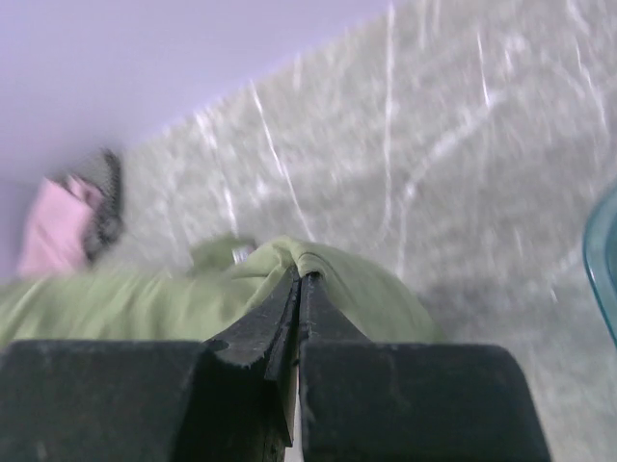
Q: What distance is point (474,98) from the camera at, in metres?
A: 0.443
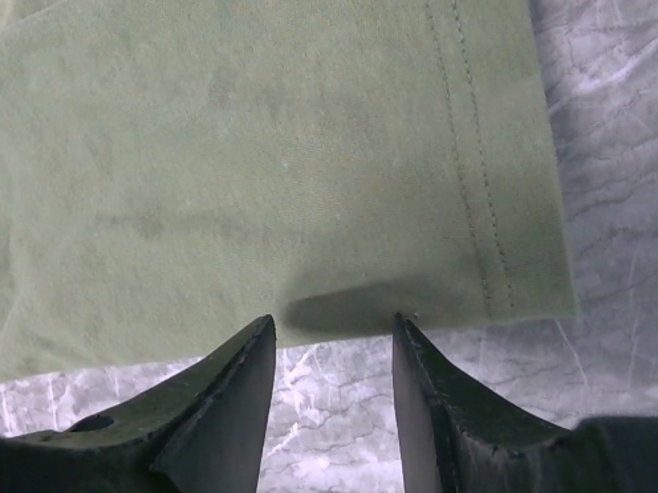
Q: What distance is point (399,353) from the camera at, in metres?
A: 0.125
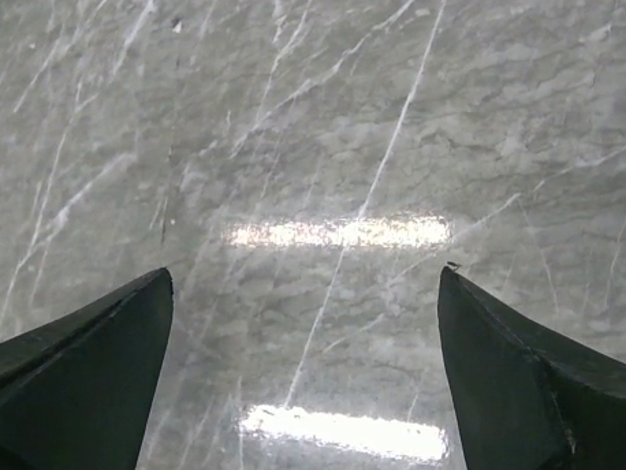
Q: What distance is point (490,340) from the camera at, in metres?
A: 0.102
